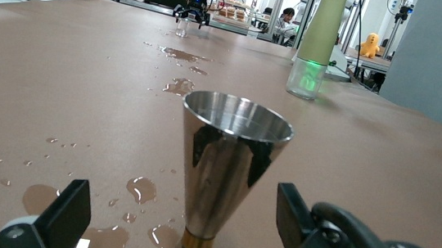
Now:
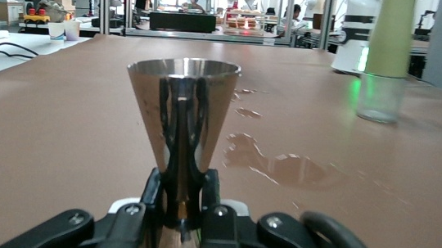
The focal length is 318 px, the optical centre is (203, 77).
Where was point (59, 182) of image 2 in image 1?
[41, 73]
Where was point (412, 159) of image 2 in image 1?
[305, 117]
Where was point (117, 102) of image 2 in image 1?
[95, 43]
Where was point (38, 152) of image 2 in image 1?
[28, 56]
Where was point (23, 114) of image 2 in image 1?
[18, 34]
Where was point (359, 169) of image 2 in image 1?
hidden
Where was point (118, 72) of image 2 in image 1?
[104, 25]
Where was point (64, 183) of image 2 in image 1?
[44, 74]
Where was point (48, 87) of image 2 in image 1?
[41, 22]
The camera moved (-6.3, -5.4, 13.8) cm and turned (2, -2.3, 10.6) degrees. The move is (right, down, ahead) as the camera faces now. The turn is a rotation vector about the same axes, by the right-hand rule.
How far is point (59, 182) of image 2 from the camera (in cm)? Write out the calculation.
In image 1: (41, 73)
Lens distortion: small
Without the rotation = (41, 73) rotated by (-2, 2.3, -10.6) degrees = (59, 112)
Disparity in y = 112 - 182 = -70 px
Pixels from centre = 112 - 77 = 35 px
Depth = (focal length * move down - pixels from centre * move ahead) / disparity = (318 * (-5.4) - 35 * 13.8) / (-70) = (-1717.2 - 483) / (-70) = -2200.2 / (-70) = 31.4 cm
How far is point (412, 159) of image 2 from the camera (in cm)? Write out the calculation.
In image 1: (305, 117)
Lens distortion: small
Without the rotation = (305, 117) rotated by (-2, 2.3, -10.6) degrees = (326, 108)
Disparity in x = 326 - 412 = -86 px
Pixels from centre = 326 - 203 = 123 px
Depth = (focal length * move right - pixels from centre * move ahead) / disparity = (318 * (-6.3) - 123 * 13.8) / (-86) = (-2003.4 - 1697.4) / (-86) = -3700.8 / (-86) = 43.0 cm
